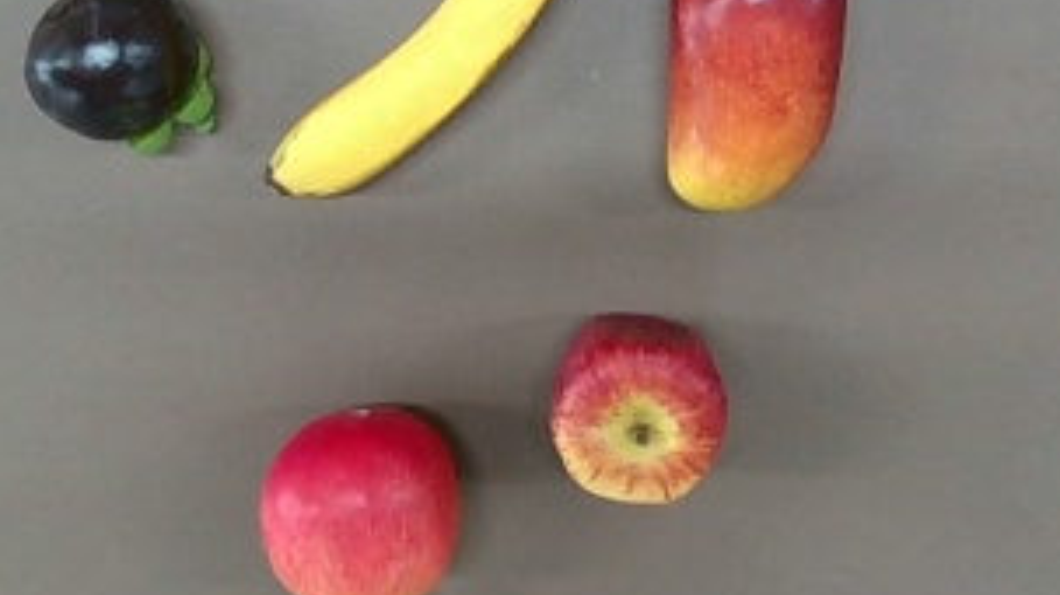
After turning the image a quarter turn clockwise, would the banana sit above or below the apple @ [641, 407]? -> above
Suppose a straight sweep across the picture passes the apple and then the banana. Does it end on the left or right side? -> left
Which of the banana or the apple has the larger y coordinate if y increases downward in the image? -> the apple
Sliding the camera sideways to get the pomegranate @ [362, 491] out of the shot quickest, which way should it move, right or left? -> right
